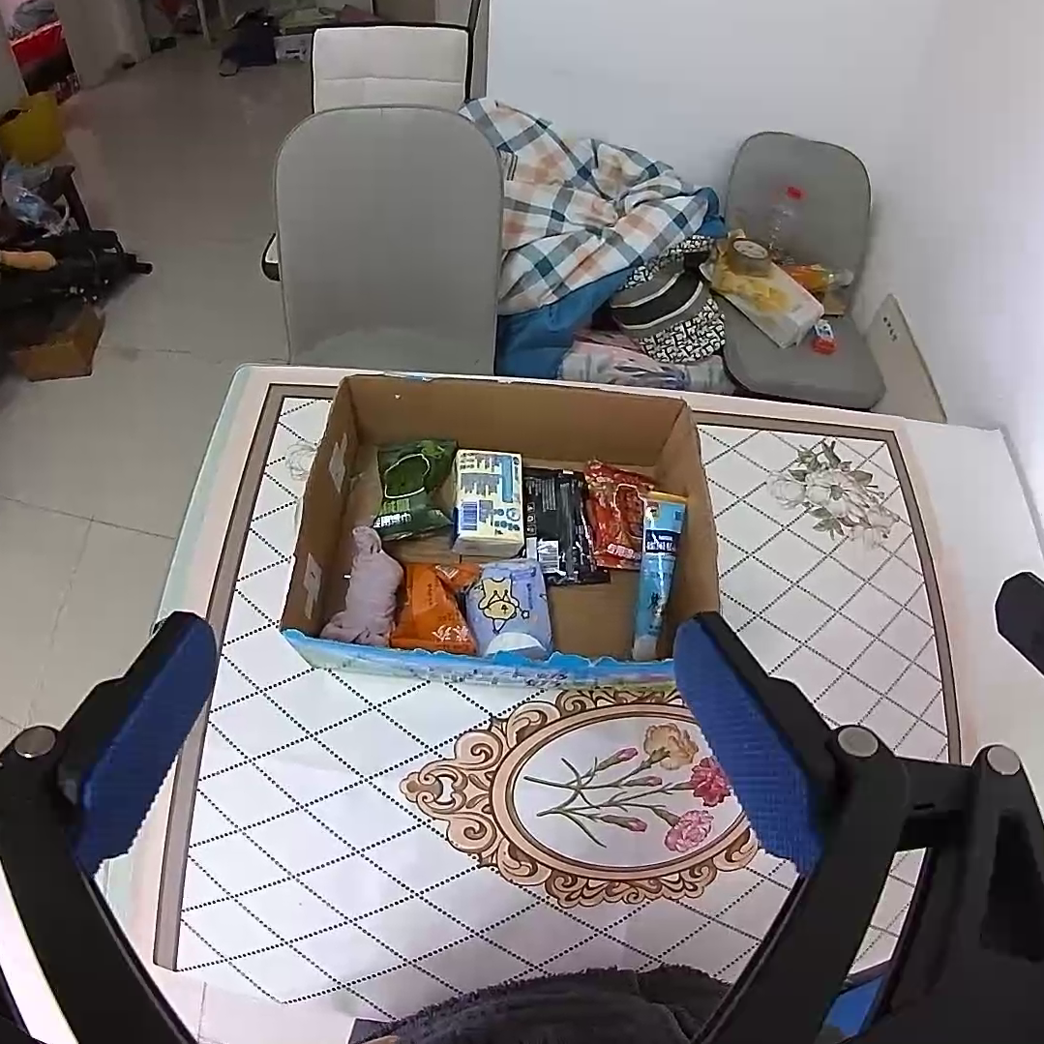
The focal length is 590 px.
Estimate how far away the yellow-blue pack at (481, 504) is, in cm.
53.8
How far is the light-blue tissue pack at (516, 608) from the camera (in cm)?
50.6
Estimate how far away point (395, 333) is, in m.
1.09
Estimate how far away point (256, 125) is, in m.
2.56
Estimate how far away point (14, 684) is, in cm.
111.0
